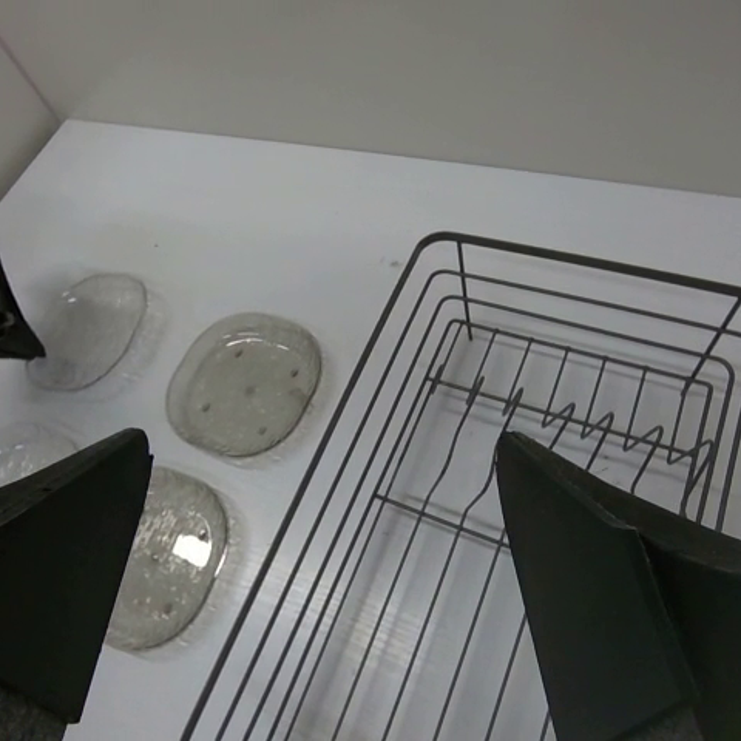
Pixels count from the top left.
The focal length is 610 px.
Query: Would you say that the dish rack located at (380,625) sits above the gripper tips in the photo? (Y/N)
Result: N.
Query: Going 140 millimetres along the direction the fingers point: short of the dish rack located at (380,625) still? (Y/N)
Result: N
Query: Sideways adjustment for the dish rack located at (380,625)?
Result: Around 3.2 centimetres to the right.
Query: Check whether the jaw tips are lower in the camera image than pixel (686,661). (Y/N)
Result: N.
